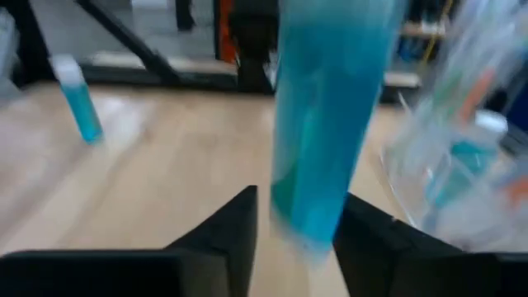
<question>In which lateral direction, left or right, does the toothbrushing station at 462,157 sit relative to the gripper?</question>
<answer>Right, no doubt.</answer>
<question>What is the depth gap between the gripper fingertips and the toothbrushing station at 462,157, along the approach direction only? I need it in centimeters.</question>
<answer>I'd say 11.8 cm.</answer>
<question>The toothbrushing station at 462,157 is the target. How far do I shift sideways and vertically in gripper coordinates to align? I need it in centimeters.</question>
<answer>It's 16.1 cm to the right and 3.1 cm down.</answer>
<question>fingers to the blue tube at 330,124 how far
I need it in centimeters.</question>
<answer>Close to 5.0 cm.</answer>
